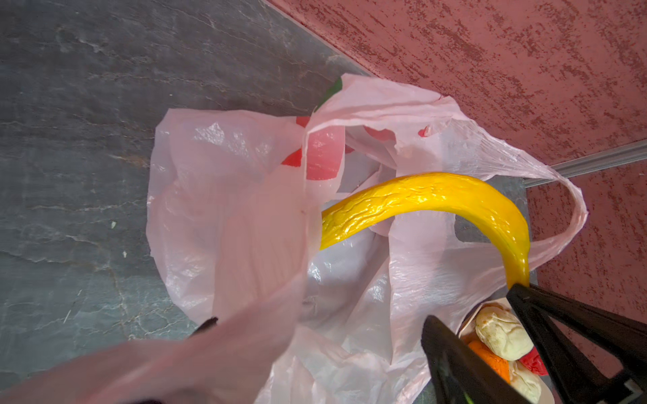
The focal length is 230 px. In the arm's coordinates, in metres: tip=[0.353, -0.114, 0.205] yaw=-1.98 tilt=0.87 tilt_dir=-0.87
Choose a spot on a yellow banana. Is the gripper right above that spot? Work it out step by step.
Yellow banana: at (457, 194)
Where the gripper would land: (238, 295)
Offset right in the picture ~ 0.111 m
Offset up in the picture ~ 0.072 m
Picture right, in the arm's axes = (cos(yaw), sin(yaw)) = (cos(-1.98), sin(-1.98)) = (-0.398, -0.917)
Picture up, in the arm's axes = (-sin(yaw), cos(yaw)) = (0.917, -0.398)
Move = offset right * picture right + offset up * picture up = 0.111 * (-0.398, -0.917) + 0.072 * (0.917, -0.398) = (0.022, -0.130) m
Target = tip + move = (0.353, -0.114) + (0.022, -0.130) = (0.375, -0.244) m
Length of the move = sqrt(0.022**2 + (-0.130)**2) = 0.132 m
Lined up (within 0.02 m)? 0.132 >= 0.02, so no
